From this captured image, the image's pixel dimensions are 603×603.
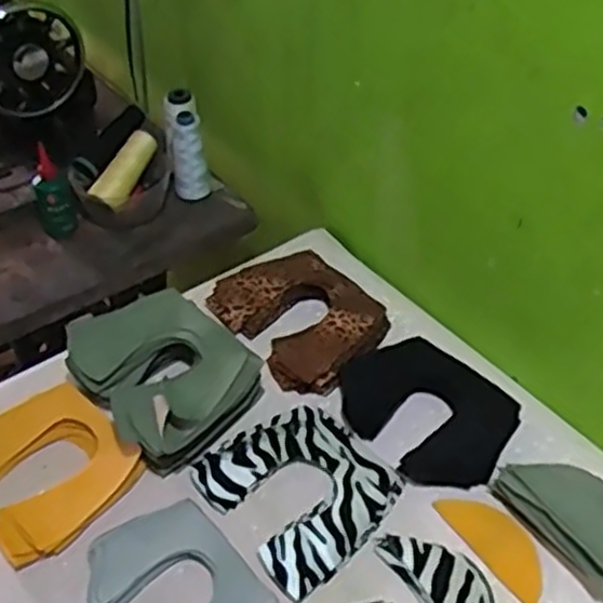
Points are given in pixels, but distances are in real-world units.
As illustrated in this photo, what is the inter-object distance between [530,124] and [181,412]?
0.372 m

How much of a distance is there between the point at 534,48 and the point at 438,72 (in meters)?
0.105

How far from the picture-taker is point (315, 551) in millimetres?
647

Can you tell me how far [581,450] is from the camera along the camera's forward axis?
72.9 cm

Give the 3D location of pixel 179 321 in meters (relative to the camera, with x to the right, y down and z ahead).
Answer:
(-0.118, 0.020, 0.765)

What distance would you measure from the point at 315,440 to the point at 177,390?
0.134 m

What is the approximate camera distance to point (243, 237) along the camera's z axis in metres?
1.013

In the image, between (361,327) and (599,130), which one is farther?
(361,327)

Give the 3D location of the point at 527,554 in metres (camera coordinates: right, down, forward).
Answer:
(0.185, 0.207, 0.657)

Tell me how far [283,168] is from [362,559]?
498 millimetres

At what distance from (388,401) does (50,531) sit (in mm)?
329

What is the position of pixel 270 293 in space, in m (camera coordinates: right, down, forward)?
(-0.033, -0.008, 0.847)

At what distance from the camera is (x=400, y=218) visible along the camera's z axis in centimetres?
85.6

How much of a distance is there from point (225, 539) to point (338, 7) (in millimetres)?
516

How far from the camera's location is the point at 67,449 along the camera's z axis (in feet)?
2.409

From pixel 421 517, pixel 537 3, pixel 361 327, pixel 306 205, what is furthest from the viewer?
pixel 306 205

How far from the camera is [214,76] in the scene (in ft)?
3.299

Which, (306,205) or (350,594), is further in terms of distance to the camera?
(306,205)

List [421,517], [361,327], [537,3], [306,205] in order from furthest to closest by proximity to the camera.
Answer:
[306,205], [361,327], [421,517], [537,3]

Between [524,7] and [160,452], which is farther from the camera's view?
[160,452]

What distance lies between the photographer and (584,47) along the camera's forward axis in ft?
1.906

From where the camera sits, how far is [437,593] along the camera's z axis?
0.626m

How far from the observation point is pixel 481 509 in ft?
2.255
